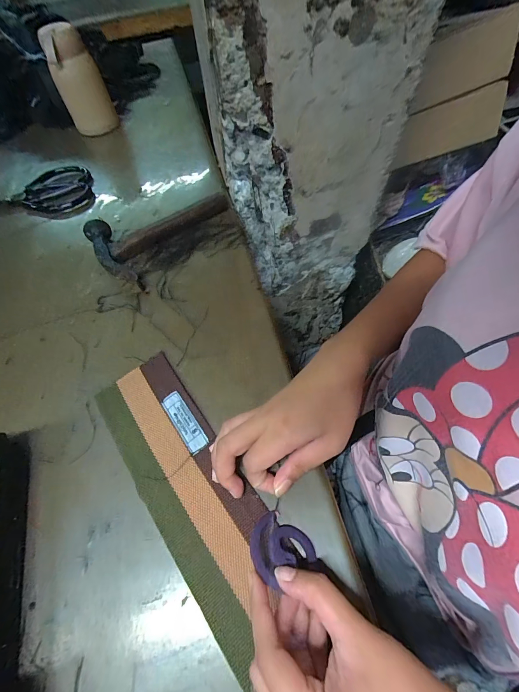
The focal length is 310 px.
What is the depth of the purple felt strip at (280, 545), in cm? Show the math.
Opposite edges: (274, 510), (305, 569)
True span ≈ 5.0 cm
Apparent span = sqrt((305 - 274)^2 + (569 - 510)^2) = 67 px
Distance from the camera = focal length * true span / apparent span = 310 * 5.0 / 67 = 23.1 cm
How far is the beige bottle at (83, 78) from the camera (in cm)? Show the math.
Opposite edges: (51, 23), (104, 134)
True span ≈ 21.0 cm
Apparent span = sqrt((104 - 51)^2 + (134 - 23)^2) = 123 px
Distance from the camera = focal length * true span / apparent span = 310 * 21.0 / 123 = 52.9 cm
